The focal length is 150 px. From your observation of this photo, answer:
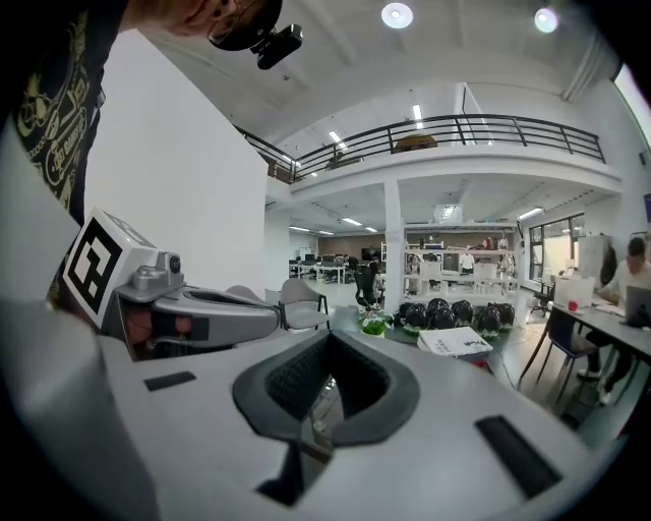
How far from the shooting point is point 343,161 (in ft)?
10.237

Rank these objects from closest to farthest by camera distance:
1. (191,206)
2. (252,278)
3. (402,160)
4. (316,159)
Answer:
(191,206)
(252,278)
(402,160)
(316,159)

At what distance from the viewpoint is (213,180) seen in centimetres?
94.2

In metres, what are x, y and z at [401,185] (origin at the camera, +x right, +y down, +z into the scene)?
(1.401, -1.386, 2.654)

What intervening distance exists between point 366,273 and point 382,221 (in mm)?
3579

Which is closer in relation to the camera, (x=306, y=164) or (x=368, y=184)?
(x=368, y=184)

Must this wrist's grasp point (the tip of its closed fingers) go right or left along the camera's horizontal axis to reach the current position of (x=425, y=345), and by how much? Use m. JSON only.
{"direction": "right", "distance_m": 0.388}

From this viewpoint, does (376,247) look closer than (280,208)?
No

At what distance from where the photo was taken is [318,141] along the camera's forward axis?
478.0cm

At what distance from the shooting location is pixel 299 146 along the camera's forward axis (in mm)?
4959

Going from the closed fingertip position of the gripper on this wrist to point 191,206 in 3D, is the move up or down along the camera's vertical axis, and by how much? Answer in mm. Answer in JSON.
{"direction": "up", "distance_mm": 405}

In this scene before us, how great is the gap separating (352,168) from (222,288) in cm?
285.9

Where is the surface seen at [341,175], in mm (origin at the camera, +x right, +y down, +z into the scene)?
(247, -1630, 2841)

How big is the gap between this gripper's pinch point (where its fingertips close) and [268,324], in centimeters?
4.8

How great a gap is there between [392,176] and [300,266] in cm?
443.6

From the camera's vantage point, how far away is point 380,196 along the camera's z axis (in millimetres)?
3333

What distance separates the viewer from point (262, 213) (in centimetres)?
142.2

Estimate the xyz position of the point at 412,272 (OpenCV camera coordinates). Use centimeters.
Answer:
(142.6, 25.5, 242.4)

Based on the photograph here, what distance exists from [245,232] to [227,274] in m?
0.397

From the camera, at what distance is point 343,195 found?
3419 mm

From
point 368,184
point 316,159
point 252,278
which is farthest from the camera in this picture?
point 316,159

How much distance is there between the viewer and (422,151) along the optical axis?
6.425ft

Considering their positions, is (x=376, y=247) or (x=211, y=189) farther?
(x=376, y=247)

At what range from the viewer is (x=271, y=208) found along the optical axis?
419.5 centimetres

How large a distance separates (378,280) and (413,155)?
2.370 metres

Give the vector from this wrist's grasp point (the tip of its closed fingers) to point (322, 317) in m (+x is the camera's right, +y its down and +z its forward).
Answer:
(-0.051, 0.545, 1.340)

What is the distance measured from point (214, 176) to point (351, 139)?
315.5cm
